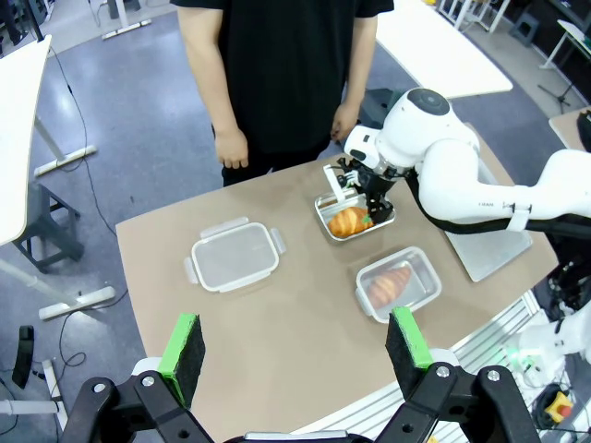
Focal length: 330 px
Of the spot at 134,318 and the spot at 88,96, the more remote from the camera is the spot at 88,96.
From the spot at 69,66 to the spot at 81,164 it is 1.27 m.
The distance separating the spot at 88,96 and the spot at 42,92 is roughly 0.57 m.
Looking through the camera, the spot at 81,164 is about 1.86 m away.
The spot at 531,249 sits 0.87 m from the camera.
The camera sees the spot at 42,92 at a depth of 2.12 m.
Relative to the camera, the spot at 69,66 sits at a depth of 2.28 m.
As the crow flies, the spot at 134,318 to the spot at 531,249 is 1.72 m.
